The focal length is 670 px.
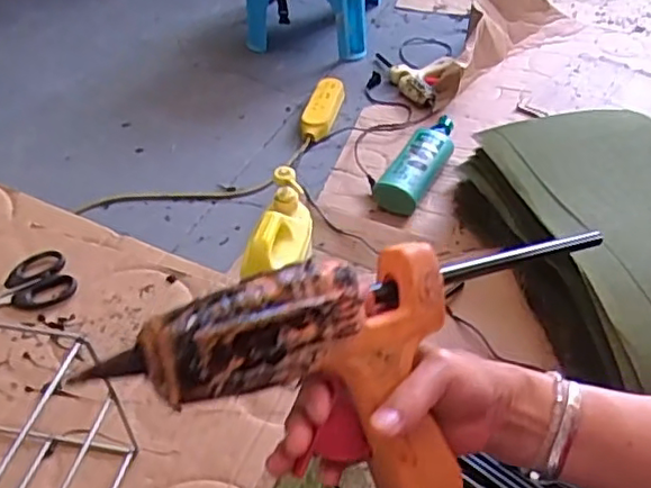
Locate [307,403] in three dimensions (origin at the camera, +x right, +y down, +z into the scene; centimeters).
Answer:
(-0.8, 8.1, 34.9)

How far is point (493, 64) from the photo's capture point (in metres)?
1.51

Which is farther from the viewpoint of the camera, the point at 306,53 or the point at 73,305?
the point at 306,53

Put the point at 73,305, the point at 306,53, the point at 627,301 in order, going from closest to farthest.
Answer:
the point at 73,305
the point at 627,301
the point at 306,53

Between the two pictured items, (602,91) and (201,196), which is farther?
(602,91)

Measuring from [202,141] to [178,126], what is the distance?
2.87 inches

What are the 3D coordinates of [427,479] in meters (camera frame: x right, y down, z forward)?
(0.057, 0.130, 0.369)

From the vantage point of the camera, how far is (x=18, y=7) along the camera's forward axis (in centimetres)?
178.8

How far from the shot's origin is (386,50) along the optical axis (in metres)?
1.59

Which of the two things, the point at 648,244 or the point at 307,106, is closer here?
the point at 648,244

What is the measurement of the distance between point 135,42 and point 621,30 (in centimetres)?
119.7

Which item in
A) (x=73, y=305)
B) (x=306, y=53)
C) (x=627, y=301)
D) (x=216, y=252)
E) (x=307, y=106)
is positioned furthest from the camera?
(x=306, y=53)

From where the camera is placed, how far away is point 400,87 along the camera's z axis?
145.4 cm

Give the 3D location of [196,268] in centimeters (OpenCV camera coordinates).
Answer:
(-11.8, 2.2, 65.4)

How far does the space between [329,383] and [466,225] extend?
0.83 metres

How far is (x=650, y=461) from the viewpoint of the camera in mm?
389

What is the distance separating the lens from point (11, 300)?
634 mm

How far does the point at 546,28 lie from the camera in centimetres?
161.7

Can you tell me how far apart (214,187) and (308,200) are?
0.19 meters

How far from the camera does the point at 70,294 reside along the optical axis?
0.64m

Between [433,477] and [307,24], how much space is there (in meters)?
1.56

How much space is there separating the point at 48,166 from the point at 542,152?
36.04 inches

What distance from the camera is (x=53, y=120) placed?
4.612ft
